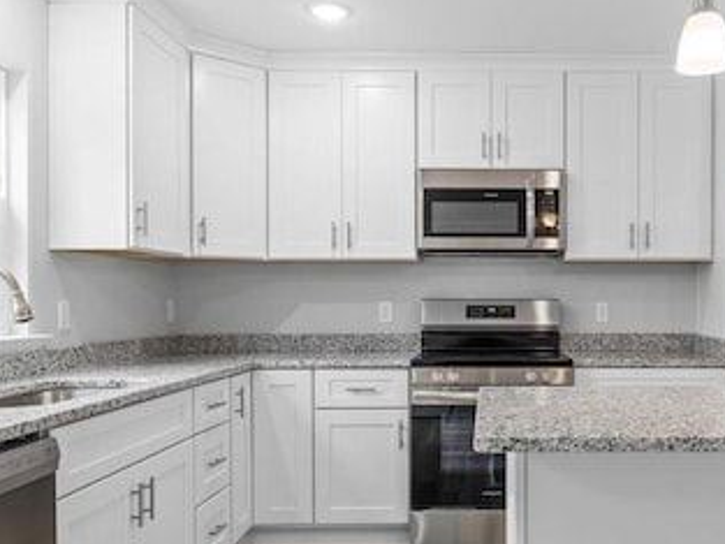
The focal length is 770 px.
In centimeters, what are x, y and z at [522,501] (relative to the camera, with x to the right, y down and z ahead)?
(34, 49, 159)

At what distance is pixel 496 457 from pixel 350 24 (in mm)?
2056

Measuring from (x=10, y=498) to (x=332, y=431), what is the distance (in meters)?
1.93

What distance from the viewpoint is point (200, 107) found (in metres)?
3.80

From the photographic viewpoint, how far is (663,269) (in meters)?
3.99

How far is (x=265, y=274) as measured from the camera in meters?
4.36

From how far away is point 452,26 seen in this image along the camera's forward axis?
349 centimetres

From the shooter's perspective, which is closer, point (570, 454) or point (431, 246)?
point (570, 454)

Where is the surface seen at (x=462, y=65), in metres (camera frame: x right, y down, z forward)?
(0.50, -1.01, 3.84)

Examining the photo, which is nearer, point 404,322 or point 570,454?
point 570,454

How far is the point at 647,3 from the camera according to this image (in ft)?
10.0

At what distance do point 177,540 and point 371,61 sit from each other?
7.77 feet

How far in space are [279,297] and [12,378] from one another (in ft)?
5.43

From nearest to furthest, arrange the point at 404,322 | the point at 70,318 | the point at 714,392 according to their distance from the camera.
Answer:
the point at 714,392 → the point at 70,318 → the point at 404,322

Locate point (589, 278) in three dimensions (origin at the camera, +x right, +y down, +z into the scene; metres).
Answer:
(1.23, 0.04, 4.05)

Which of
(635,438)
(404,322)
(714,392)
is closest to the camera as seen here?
(635,438)

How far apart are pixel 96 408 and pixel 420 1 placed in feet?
6.62

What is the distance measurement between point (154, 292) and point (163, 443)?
1515mm

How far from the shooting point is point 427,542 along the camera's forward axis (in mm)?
3504

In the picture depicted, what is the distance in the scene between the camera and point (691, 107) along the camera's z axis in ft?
12.0

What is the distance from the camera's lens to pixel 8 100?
10.3ft

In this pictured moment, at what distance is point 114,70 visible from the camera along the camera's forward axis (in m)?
3.27

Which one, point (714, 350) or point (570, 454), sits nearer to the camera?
point (570, 454)
